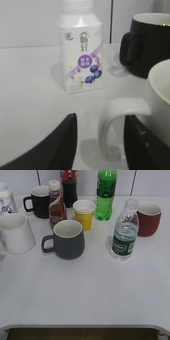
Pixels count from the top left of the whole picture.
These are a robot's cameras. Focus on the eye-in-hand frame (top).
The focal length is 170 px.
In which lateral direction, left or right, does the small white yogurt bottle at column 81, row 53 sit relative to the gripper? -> Easy: left.
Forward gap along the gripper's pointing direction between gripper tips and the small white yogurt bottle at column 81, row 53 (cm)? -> 11.5 centimeters in the pointing direction.
